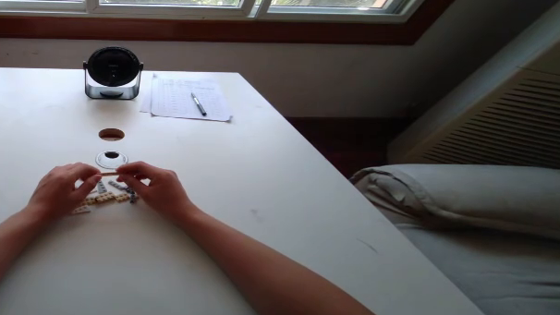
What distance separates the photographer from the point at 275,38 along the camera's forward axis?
1.708 metres

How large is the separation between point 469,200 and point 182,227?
3.523ft

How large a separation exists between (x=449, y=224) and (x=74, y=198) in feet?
3.922

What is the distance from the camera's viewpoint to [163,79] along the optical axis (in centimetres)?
87.4

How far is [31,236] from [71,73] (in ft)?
2.527

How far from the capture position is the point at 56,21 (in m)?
0.979

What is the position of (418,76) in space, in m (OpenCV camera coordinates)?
(0.719, -0.644, 2.291)

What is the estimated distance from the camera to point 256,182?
0.626 metres

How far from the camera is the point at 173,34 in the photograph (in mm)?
1385

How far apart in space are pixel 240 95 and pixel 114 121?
0.405 meters

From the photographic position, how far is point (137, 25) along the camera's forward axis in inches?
47.13

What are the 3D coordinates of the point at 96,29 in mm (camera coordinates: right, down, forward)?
(-768, -824, 1144)

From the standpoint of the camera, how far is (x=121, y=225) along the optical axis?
0.392 meters

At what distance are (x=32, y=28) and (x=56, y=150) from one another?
1.151 meters

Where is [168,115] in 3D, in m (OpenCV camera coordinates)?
(-0.244, -0.133, 0.725)

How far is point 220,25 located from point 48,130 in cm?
120.7

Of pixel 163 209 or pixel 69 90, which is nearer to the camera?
pixel 163 209

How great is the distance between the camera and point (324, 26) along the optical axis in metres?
1.714

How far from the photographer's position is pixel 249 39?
1663 mm
